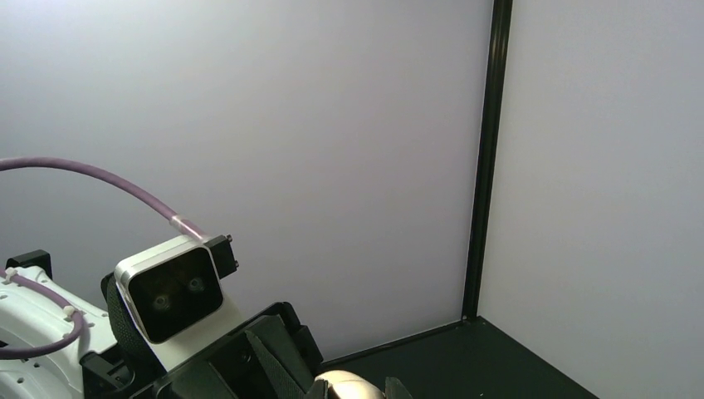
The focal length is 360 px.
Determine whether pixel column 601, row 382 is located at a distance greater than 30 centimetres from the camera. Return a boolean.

True

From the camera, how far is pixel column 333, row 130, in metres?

It's 0.707 metres away.

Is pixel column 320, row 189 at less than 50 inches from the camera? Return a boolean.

True

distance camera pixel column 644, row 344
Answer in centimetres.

Close to 59.6 centimetres.

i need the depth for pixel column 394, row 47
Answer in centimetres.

I'd estimate 72.1 centimetres.

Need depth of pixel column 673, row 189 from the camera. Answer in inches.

21.1 inches, roughly.

